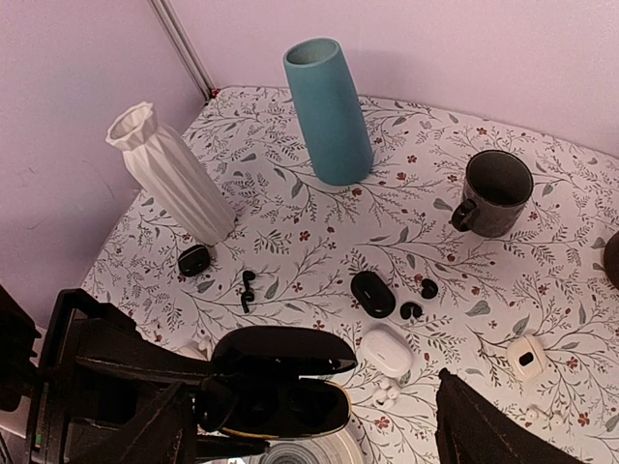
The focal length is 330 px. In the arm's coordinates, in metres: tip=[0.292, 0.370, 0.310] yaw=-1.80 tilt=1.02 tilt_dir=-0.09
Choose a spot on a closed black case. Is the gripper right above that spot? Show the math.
Closed black case: pixel (372, 293)
Going straight down, the gripper lands at: (328, 401)
Offset right in the picture ≈ 0.011 m
Offset up in the picture ≈ 0.137 m
Picture right, in the arm's axes = (cos(yaw), sin(yaw)) = (cos(-1.80), sin(-1.80)) = (-0.227, -0.974)
Picture up, in the arm's axes = (-sin(yaw), cos(yaw)) = (0.974, -0.227)
Move = offset right · picture right + offset up · picture up = 0.011 · (-0.227, -0.974) + 0.137 · (0.974, -0.227) = (0.131, -0.042) m
New position = tip + move = (0.292, 0.370) + (0.131, -0.042) = (0.423, 0.328) m
Length of the move = √(0.131² + (-0.042)²) = 0.138 m
Lined up (within 0.02 m)? 0.138 ≥ 0.02, so no
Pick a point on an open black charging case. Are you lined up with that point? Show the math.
Open black charging case: pixel (281, 407)
Going straight down, the gripper lands at: (328, 401)
Offset right in the picture ≈ -0.015 m
Offset up in the picture ≈ -0.001 m
Picture right, in the arm's axes = (cos(yaw), sin(yaw)) = (cos(-1.80), sin(-1.80)) = (-0.227, -0.974)
Picture up, in the arm's axes = (-sin(yaw), cos(yaw)) = (0.974, -0.227)
Move = offset right · picture right + offset up · picture up = -0.015 · (-0.227, -0.974) + (-0.001) · (0.974, -0.227) = (0.002, 0.015) m
New position = tip + move = (0.292, 0.370) + (0.002, 0.015) = (0.294, 0.385) m
Length of the move = √(0.002² + 0.015²) = 0.015 m
Lined up (within 0.02 m)? 0.015 < 0.02, so yes
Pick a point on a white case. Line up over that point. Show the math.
White case: pixel (387, 351)
Going straight down, the gripper lands at: (328, 401)
Offset right in the picture ≈ 0.021 m
Offset up in the picture ≈ 0.063 m
Picture right, in the arm's axes = (cos(yaw), sin(yaw)) = (cos(-1.80), sin(-1.80)) = (-0.227, -0.974)
Picture up, in the arm's axes = (-sin(yaw), cos(yaw)) = (0.974, -0.227)
Move = offset right · picture right + offset up · picture up = 0.021 · (-0.227, -0.974) + 0.063 · (0.974, -0.227) = (0.057, -0.035) m
New position = tip + move = (0.292, 0.370) + (0.057, -0.035) = (0.349, 0.335) m
Length of the move = √(0.057² + (-0.035)²) = 0.067 m
Lined up before the move (within 0.02 m)? 0.067 ≥ 0.02, so no
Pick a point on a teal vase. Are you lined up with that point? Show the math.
Teal vase: pixel (329, 110)
Going straight down, the gripper lands at: (328, 401)
Offset right in the picture ≈ -0.007 m
Offset up in the picture ≈ 0.328 m
Picture right, in the arm's axes = (cos(yaw), sin(yaw)) = (cos(-1.80), sin(-1.80)) = (-0.227, -0.974)
Picture up, in the arm's axes = (-sin(yaw), cos(yaw)) = (0.974, -0.227)
Move = offset right · picture right + offset up · picture up = -0.007 · (-0.227, -0.974) + 0.328 · (0.974, -0.227) = (0.321, -0.068) m
New position = tip + move = (0.292, 0.370) + (0.321, -0.068) = (0.613, 0.302) m
Length of the move = √(0.321² + (-0.068)²) = 0.328 m
Lined up (within 0.02 m)? 0.328 ≥ 0.02, so no
